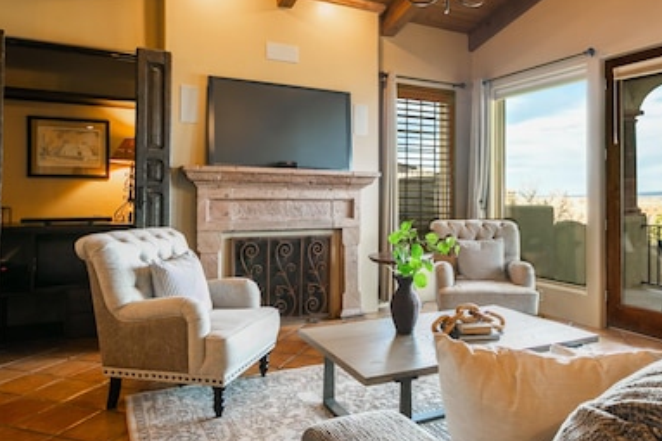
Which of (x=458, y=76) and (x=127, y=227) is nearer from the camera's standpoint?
(x=127, y=227)

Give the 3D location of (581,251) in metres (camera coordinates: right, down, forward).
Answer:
(2.28, 0.28, 4.47)

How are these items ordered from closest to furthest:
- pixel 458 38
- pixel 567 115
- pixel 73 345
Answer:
1. pixel 73 345
2. pixel 567 115
3. pixel 458 38

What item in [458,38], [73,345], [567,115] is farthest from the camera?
[458,38]

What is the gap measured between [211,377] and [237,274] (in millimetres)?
1949

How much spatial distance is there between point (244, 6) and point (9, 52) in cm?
185

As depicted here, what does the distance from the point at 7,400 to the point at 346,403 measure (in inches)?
70.7

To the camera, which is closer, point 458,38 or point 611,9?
point 611,9

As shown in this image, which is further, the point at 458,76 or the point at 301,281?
the point at 458,76

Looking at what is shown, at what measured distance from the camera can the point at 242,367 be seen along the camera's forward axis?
103 inches

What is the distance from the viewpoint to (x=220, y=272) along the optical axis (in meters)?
4.24

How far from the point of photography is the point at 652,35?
3.71 meters

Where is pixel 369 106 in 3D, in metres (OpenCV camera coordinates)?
(0.38, -1.12, 4.84)

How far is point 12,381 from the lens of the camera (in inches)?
121

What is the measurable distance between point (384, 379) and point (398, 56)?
3.91 meters

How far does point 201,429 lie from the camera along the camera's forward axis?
7.93ft

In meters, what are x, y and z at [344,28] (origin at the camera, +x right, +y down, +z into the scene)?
(0.14, -1.84, 4.73)

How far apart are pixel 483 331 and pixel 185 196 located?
9.04 feet

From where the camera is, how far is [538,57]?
15.3 ft

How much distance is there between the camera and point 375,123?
4897mm

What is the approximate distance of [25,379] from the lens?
3100 mm

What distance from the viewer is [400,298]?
2.58 metres

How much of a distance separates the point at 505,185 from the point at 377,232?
1551 mm
